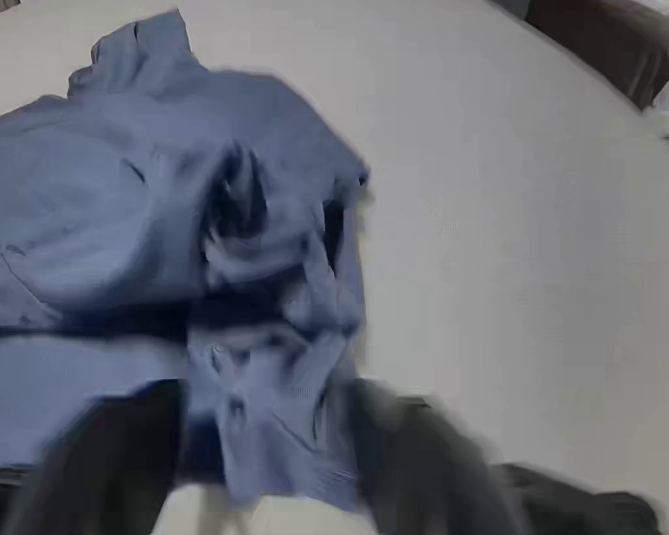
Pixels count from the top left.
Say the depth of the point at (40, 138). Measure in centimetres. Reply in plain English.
In camera coordinates, the point at (40, 138) has a depth of 20.9 centimetres.
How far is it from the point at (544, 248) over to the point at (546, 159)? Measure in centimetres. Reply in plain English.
As the crow flies, the point at (544, 248) to the point at (546, 159) is 9.0 centimetres.
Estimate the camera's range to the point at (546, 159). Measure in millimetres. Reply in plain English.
From where the picture was taken, the point at (546, 159) is about 242 millimetres away.
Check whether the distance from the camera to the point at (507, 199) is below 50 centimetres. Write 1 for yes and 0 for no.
1
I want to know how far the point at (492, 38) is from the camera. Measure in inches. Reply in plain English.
The depth of the point at (492, 38) is 15.3 inches.
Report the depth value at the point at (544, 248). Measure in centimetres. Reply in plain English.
Looking through the camera, the point at (544, 248) is about 19.5 centimetres away.
